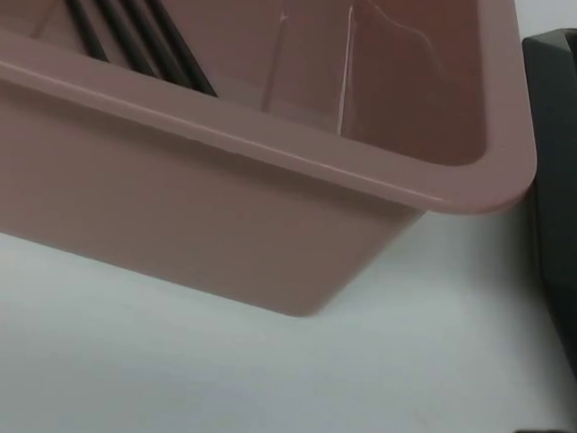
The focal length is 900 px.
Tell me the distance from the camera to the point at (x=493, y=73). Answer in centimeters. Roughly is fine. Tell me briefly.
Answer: Its depth is about 28 cm.
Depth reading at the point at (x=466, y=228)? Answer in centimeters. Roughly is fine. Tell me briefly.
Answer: Maybe 37 cm.
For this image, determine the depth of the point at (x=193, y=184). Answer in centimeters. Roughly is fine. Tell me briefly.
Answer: 25 cm.
